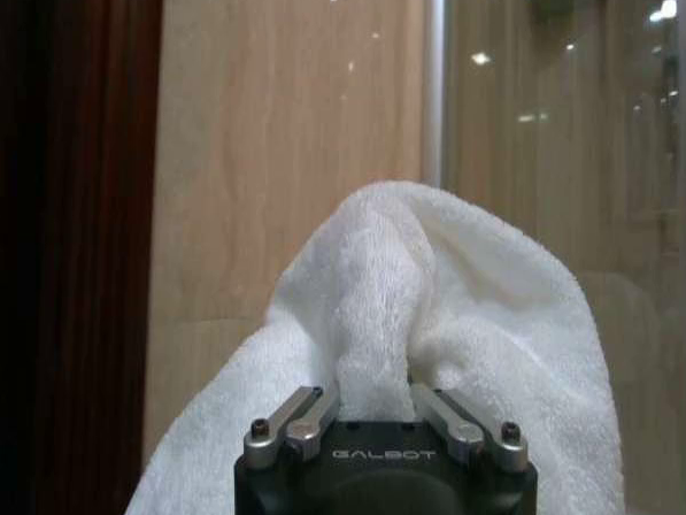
camera range to the spot at pixel <479, 313> (cm) ... 19
distance camera to the spot at pixel <677, 360> (cm) ... 48
the spot at pixel <534, 169> depth (from camera) (cm) ... 61
